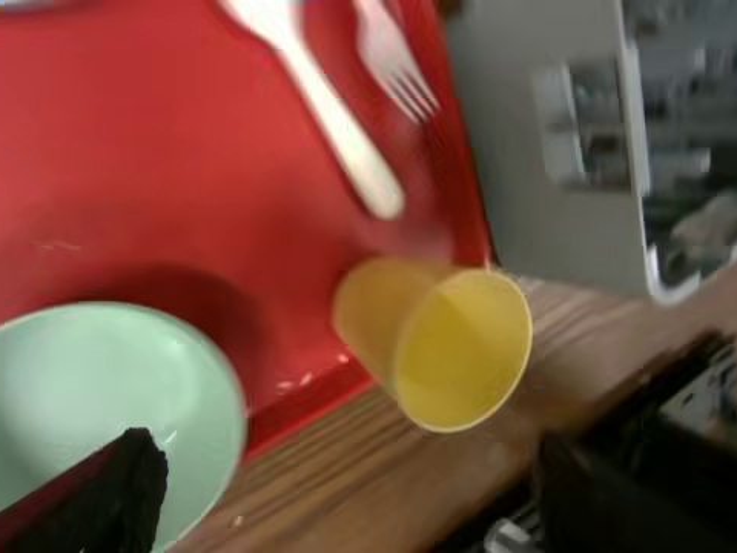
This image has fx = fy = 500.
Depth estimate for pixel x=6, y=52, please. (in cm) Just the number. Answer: 18.4
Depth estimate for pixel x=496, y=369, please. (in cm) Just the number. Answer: 23.8
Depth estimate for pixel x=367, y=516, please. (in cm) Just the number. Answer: 32.2
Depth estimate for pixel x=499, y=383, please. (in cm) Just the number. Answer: 23.4
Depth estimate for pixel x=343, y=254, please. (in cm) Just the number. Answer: 27.2
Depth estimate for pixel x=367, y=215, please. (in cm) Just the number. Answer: 27.4
